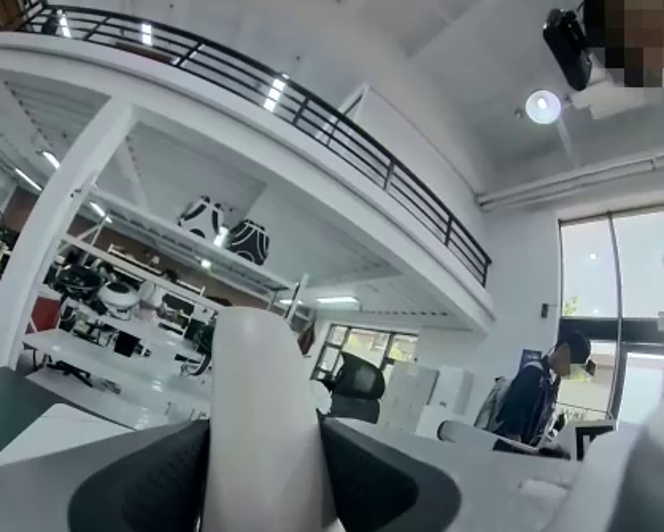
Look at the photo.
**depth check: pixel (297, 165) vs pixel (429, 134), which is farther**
pixel (429, 134)

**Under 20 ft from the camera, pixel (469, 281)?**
yes

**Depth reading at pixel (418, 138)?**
around 12.0 ft

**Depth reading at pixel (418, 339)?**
around 14.2 ft

